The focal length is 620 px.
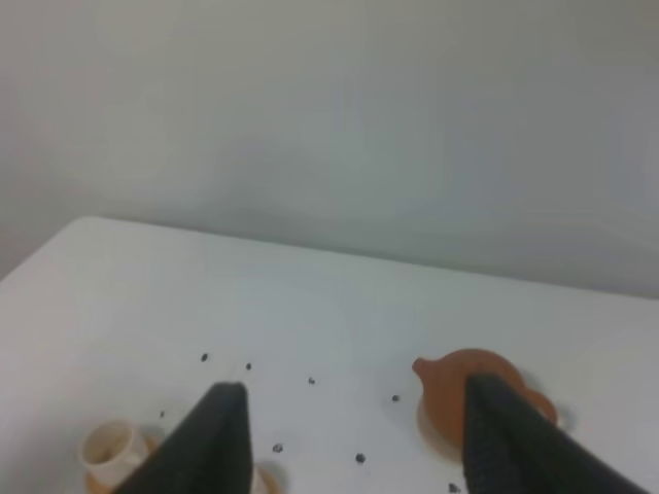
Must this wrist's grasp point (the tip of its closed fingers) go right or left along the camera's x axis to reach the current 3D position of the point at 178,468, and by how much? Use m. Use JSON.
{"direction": "left", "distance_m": 0.025}

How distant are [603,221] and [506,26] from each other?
0.767 feet

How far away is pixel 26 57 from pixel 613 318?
80.4 cm

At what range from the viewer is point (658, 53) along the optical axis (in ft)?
1.72

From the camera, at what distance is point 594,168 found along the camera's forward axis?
61.8 cm

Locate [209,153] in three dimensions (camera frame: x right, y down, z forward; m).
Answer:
(-0.158, -0.129, 0.829)

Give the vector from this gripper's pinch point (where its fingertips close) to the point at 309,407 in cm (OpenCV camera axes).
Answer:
(-2.3, 12.7, 50.5)

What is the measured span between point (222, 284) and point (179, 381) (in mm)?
161

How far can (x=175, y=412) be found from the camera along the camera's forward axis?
0.66 metres

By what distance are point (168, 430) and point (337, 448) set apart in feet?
0.60

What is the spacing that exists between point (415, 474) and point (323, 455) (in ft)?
0.29

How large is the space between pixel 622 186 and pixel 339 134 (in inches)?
11.96

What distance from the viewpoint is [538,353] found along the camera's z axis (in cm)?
61.7

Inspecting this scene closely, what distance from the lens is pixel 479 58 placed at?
58.9 cm

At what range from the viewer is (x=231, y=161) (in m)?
0.82

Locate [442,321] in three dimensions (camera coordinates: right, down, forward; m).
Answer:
(0.125, 0.078, 0.678)

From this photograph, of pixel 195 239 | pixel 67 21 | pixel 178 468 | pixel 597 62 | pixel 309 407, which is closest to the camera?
pixel 178 468

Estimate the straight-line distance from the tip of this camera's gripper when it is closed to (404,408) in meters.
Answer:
0.50

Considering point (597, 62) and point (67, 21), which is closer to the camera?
point (597, 62)

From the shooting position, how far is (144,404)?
67.4 centimetres

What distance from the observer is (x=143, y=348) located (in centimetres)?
74.8

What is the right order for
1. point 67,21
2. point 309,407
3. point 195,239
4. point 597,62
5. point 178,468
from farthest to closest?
point 195,239, point 67,21, point 309,407, point 597,62, point 178,468

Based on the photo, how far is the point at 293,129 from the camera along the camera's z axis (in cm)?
74.2

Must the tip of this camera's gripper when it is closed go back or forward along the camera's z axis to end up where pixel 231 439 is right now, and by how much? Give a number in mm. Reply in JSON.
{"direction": "back", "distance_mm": 19}

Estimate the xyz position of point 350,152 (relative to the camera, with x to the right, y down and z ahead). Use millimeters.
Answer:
(27, -115, 731)

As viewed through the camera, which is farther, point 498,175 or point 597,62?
point 498,175

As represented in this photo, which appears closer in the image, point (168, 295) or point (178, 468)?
point (178, 468)
